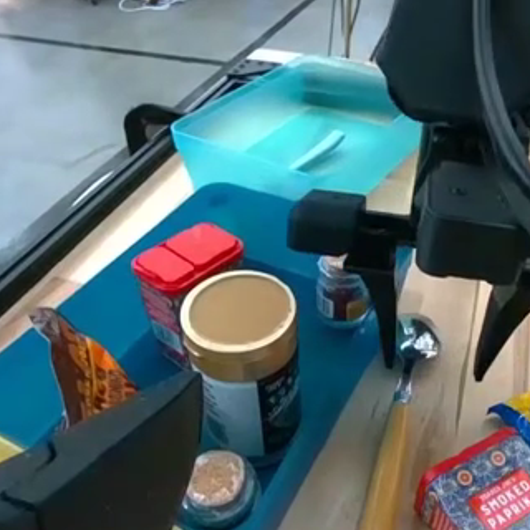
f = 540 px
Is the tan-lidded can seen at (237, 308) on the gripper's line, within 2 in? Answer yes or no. No
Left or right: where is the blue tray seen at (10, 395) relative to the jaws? The answer is left.
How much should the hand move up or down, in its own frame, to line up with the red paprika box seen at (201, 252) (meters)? Move 0.04 m down.
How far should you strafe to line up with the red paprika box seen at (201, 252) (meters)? 0.10 m to the left or so.
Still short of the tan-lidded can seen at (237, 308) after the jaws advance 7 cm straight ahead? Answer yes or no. Yes
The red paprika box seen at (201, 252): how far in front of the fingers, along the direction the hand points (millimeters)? Still 244 mm.
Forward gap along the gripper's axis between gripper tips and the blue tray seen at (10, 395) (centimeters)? 19 cm in the pointing direction.
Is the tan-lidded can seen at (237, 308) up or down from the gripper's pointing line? Shift down.
